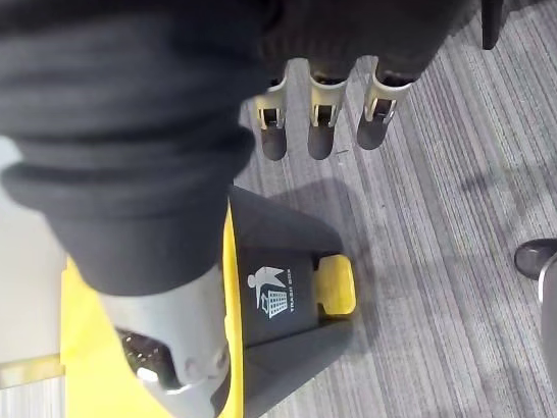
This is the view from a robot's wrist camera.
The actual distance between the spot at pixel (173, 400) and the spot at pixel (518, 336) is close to 560 millimetres.
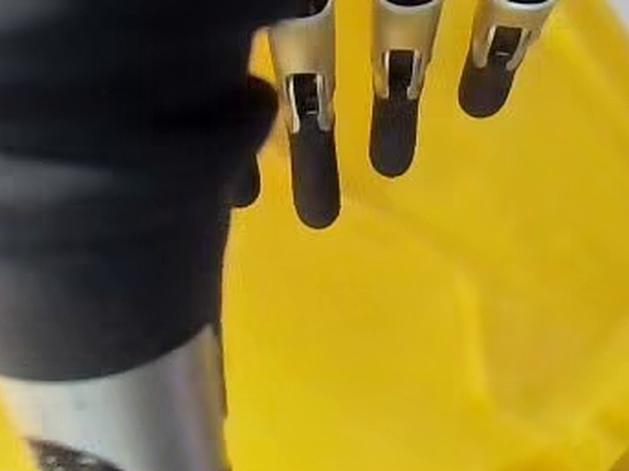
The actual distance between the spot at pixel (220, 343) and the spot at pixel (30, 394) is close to 26 millimetres.
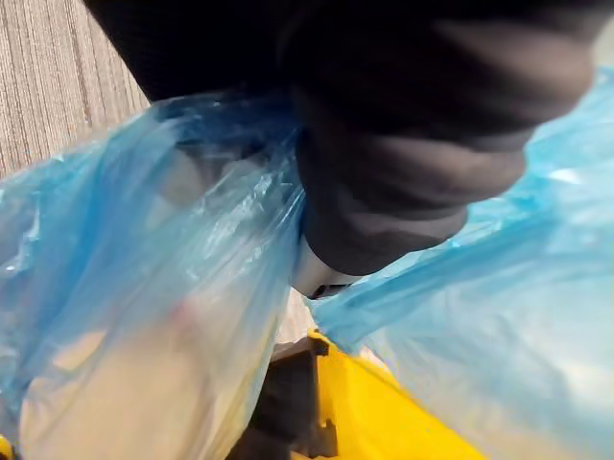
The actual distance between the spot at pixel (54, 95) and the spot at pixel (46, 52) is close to 66 millimetres.
